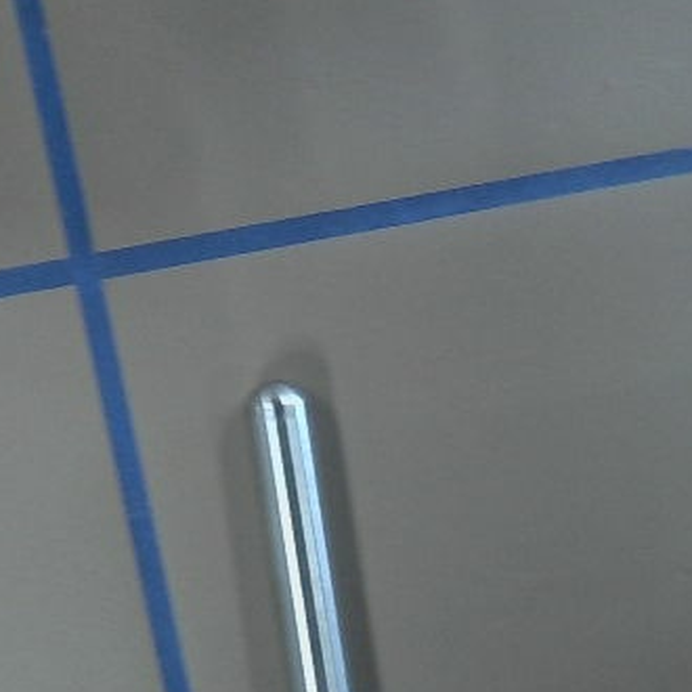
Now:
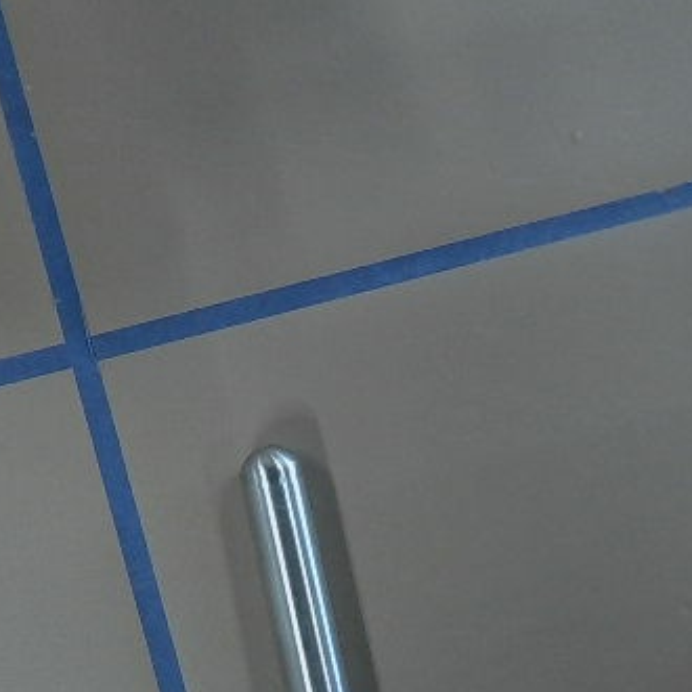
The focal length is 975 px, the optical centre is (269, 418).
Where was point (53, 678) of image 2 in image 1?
[38, 603]
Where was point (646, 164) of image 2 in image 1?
[687, 113]
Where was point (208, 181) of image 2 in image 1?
[230, 96]
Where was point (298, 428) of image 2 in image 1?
[306, 365]
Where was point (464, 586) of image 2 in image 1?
[464, 535]
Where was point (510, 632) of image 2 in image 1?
[506, 585]
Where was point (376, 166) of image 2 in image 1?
[407, 93]
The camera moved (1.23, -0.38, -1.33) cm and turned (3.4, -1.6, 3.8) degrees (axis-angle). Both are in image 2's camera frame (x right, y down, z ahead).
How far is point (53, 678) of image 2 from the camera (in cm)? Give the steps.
In image 1: (38, 603)
Lens distortion: small
With the camera's turn undone = (38, 603) rotated by (-3.4, 1.6, -3.8) degrees = (78, 677)
Shift in x = 78 - 53 = 25 px
Pixels from centre = 78 - 269 = -191 px
Depth = (focal length · move right - pixels from centre · move ahead) / shift = (975 · 1.23 - (-191) · (-1.33)) / 25 = (1199.25 - 254.03) / 25 = 945.22 / 25 = 37.8 cm
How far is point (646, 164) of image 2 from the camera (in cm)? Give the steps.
In image 1: (687, 113)
Lens distortion: small
With the camera's turn undone = (687, 113) rotated by (-3.4, 1.6, -3.8) degrees = (693, 145)
Shift in x = 693 - 646 = 47 px
Pixels from centre = 693 - 269 = 424 px
Depth = (focal length · move right - pixels from centre · move ahead) / shift = (975 · 1.23 - 424 · (-1.33)) / 47 = (1199.25 - (-563.92)) / 47 = 1763.17 / 47 = 37.5 cm
